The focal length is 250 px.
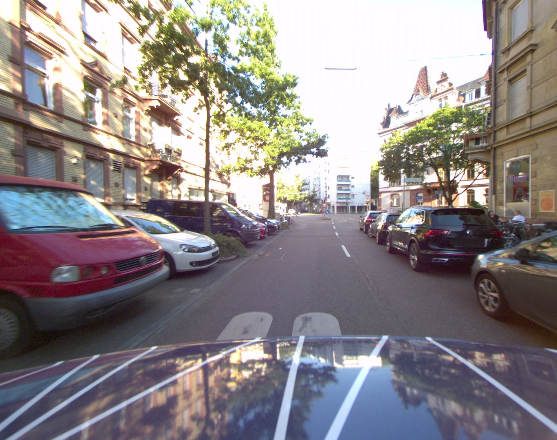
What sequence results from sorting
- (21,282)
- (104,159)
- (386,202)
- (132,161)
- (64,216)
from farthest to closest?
(386,202)
(132,161)
(104,159)
(64,216)
(21,282)

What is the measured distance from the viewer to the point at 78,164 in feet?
39.5

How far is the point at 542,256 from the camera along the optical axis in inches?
97.1

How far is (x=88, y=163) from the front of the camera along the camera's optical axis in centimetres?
1271

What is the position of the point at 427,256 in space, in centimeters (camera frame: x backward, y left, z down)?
(-526, -339, 83)

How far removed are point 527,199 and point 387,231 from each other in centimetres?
770

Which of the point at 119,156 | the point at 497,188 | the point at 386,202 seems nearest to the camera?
the point at 497,188

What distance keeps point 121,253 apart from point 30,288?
37.6 inches

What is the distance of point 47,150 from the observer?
35.5 feet

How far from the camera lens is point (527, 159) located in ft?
31.7

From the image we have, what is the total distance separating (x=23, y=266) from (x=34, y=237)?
1.55ft

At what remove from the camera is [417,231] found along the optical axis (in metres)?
5.80

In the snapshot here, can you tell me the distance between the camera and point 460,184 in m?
34.8

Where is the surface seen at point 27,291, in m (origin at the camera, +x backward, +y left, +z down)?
(-2.70, 2.42, 0.69)

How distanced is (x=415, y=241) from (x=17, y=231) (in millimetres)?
6652

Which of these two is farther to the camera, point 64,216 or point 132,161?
point 132,161

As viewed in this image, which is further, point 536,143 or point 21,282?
point 536,143

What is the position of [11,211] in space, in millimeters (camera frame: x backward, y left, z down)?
(-3195, 3060, -111)

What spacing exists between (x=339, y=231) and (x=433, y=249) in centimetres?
1326

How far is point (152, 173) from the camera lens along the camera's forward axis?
1651 centimetres

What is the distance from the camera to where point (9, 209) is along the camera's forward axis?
3.15 meters

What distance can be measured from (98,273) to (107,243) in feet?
2.31

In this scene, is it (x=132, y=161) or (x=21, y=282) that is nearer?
(x=21, y=282)
